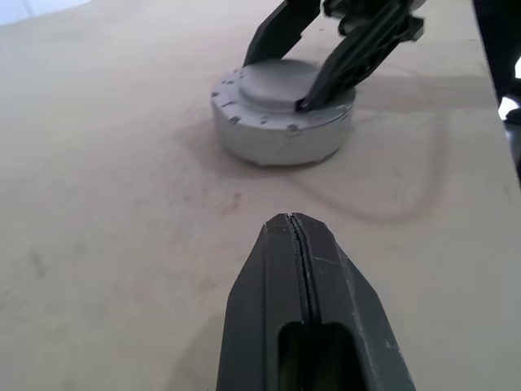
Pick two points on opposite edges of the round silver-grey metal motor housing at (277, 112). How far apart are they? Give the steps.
Real size ≈ 8.4 cm
Opposite edges: (214, 116), (351, 108)
Size in pixels = √((351 − 214)² + (116 − 108)²) = 137 px
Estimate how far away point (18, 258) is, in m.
0.164
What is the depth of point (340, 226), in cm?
16.4
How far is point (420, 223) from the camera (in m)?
0.162
